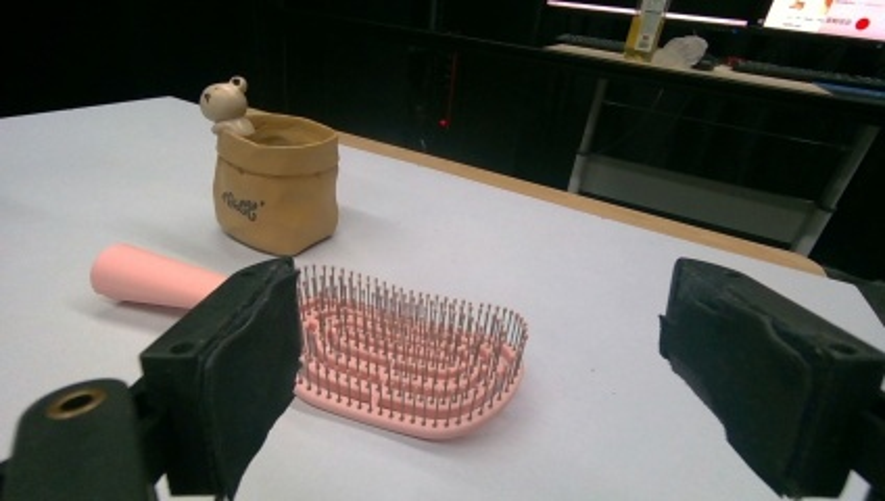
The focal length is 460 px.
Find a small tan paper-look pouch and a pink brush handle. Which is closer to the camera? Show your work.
Small tan paper-look pouch: at (278, 163), depth ≈ 27.2 cm
Pink brush handle: at (136, 276), depth ≈ 22.9 cm
Depths: 22.9 < 27.2
Closer: pink brush handle
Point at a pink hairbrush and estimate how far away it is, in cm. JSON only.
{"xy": [414, 370], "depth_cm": 20.2}
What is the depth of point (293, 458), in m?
0.18
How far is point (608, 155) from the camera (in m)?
1.75
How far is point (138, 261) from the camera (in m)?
0.23
